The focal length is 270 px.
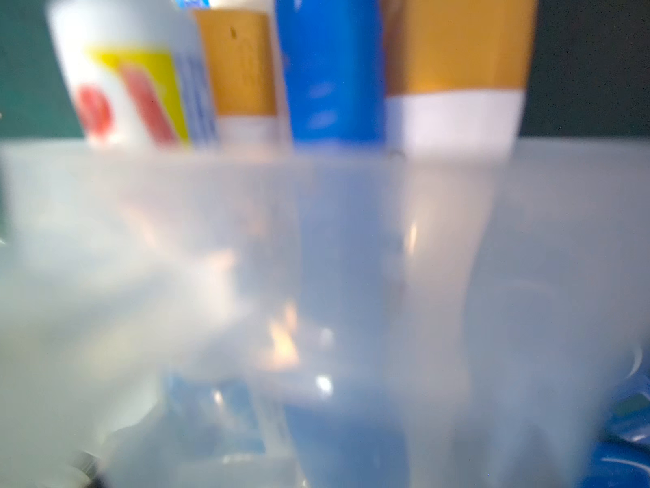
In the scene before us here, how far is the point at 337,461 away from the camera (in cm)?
10.5

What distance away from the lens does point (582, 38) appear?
2.82 inches

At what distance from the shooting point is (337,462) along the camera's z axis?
0.10 m

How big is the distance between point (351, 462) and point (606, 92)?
0.442 feet

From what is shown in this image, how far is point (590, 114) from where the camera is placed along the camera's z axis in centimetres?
8.2

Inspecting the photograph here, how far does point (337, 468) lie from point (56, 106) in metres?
0.18

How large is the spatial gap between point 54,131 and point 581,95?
199mm

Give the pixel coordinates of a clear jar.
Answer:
[344, 253]

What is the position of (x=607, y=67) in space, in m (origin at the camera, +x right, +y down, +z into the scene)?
(0.076, -0.044, 0.075)

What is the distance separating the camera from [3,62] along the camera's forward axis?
0.10m

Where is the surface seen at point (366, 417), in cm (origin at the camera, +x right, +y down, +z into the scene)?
(1.1, 4.2, 7.4)

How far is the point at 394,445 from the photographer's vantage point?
0.216ft

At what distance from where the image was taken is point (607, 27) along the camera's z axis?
70mm

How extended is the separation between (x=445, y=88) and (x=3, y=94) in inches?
6.93

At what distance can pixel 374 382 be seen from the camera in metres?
0.11
